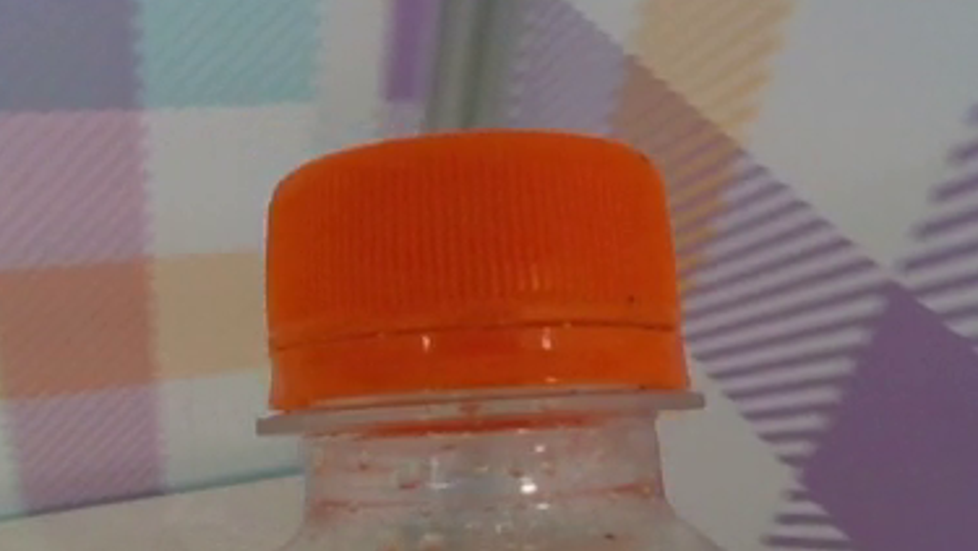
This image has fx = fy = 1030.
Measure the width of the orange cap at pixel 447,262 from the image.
Around 2.0 cm across.

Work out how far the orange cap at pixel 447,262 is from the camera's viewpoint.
The camera is 7.7 cm from the orange cap at pixel 447,262.

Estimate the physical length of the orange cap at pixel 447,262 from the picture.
Estimated 3.4 cm.

